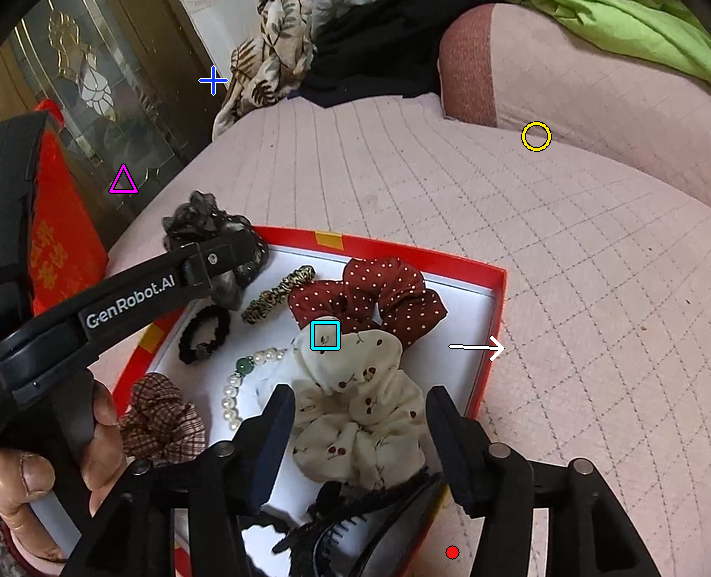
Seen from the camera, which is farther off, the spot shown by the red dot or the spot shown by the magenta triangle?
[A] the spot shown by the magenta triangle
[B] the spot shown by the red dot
[A] the spot shown by the magenta triangle
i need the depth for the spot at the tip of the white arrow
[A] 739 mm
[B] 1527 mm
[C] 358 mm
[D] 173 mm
[D] 173 mm
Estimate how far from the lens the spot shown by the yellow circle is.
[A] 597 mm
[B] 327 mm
[B] 327 mm
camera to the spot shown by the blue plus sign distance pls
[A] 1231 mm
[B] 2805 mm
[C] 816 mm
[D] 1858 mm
[C] 816 mm
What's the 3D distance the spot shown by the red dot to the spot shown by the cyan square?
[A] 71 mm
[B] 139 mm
[B] 139 mm
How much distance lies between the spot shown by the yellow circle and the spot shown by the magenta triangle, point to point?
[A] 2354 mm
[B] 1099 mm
[B] 1099 mm
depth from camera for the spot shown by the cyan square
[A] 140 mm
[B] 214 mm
[A] 140 mm
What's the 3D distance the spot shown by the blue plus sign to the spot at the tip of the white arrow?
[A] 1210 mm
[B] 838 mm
[A] 1210 mm
